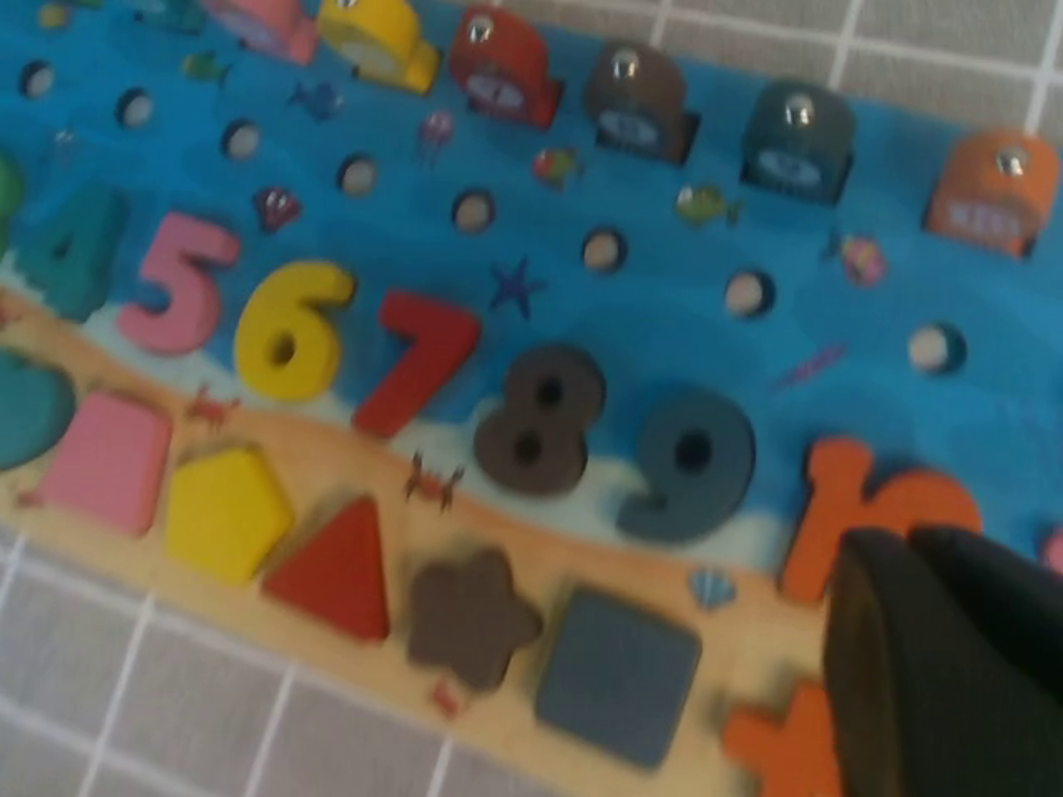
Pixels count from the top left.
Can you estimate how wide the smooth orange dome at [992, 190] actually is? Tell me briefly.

Around 0.9 inches across.

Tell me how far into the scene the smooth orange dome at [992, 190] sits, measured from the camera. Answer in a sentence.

That's 8.3 inches.

